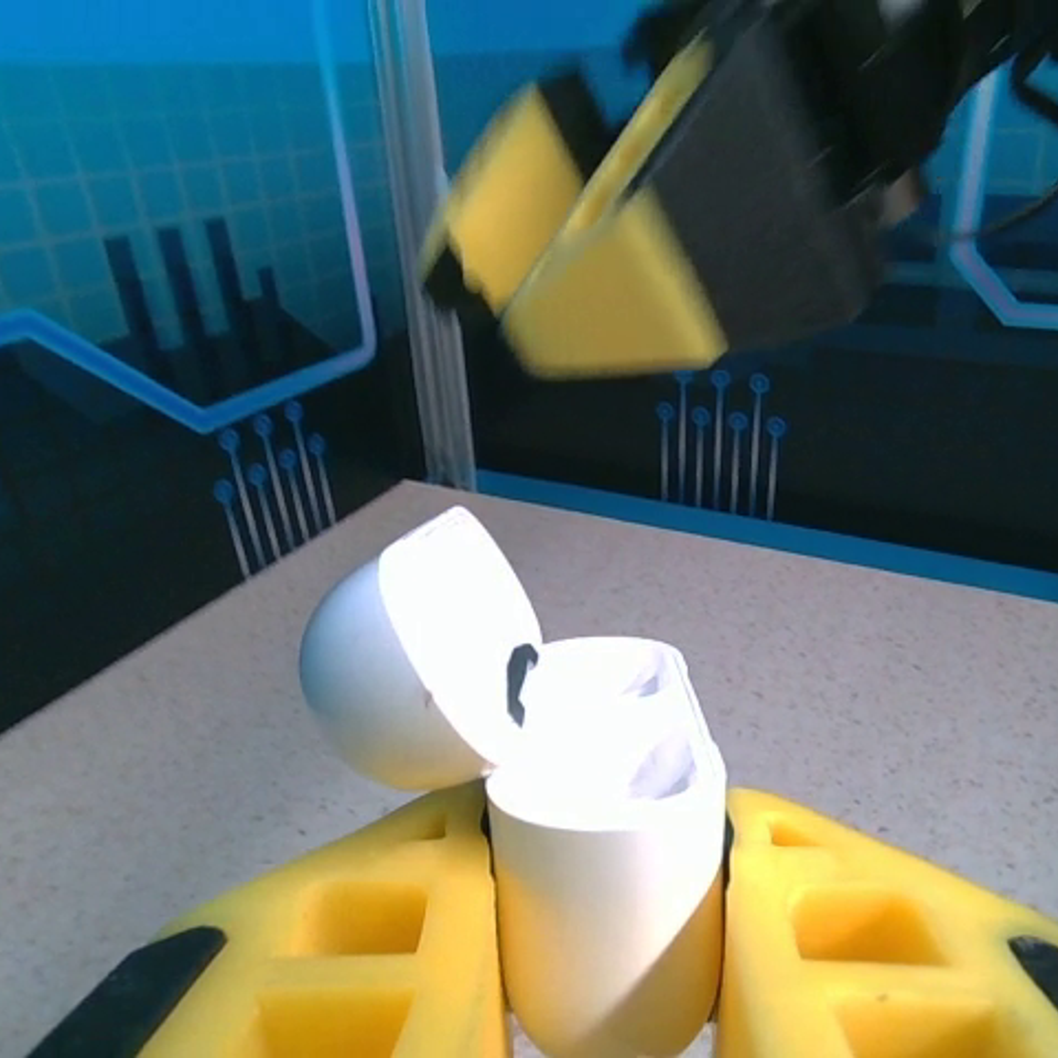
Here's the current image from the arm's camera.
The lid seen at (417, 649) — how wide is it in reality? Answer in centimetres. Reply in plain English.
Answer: My estimate is 2.6cm.
